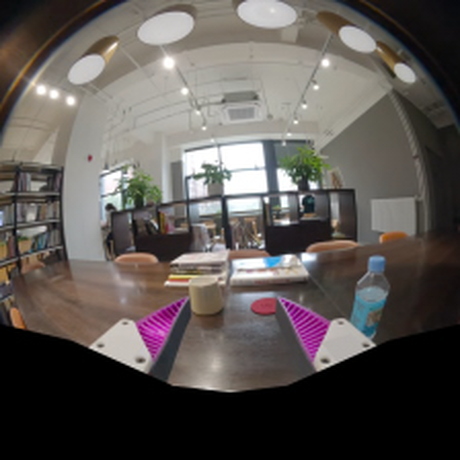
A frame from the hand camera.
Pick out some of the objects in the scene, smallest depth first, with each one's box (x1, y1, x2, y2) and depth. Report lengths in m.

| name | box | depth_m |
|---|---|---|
| clear plastic water bottle | [351, 255, 390, 339] | 0.198 |
| beige cup | [189, 275, 224, 314] | 0.425 |
| red round coaster | [251, 298, 277, 314] | 0.455 |
| book | [230, 255, 308, 285] | 0.664 |
| book | [170, 251, 228, 267] | 0.745 |
| orange chair | [306, 240, 359, 253] | 0.990 |
| orange chair | [228, 248, 271, 261] | 1.020 |
| orange chair | [115, 253, 158, 265] | 1.126 |
| green potted plant | [279, 146, 331, 191] | 1.749 |
| green potted plant | [113, 168, 162, 207] | 1.901 |
| green potted plant | [193, 162, 232, 195] | 1.966 |
| white ceiling air conditioner | [222, 90, 265, 123] | 2.952 |

